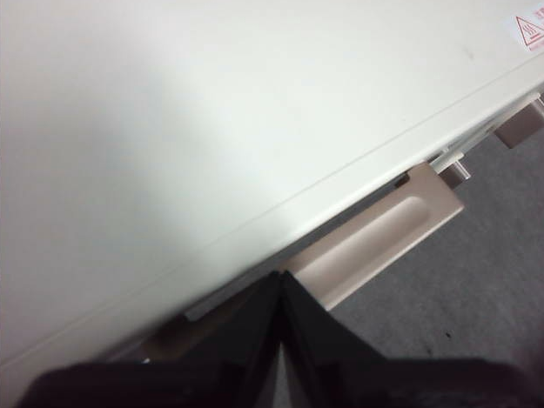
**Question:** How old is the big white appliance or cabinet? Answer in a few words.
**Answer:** Can't tell from the photo.

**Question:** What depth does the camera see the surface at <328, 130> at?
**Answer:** Roughly 15.3 cm from the viewpoint.

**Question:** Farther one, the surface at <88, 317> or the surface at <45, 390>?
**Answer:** the surface at <88, 317>

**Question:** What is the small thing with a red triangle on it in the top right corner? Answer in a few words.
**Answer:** A warning sticker.

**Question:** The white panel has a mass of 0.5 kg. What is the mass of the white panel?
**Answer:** The white panel has a mass of 0.5 kg.

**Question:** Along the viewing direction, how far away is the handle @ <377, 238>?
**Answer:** Depth: 15.3 cm.

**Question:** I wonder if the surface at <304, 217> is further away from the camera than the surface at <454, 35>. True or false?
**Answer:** false

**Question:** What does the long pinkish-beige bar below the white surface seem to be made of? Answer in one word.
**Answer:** Metal

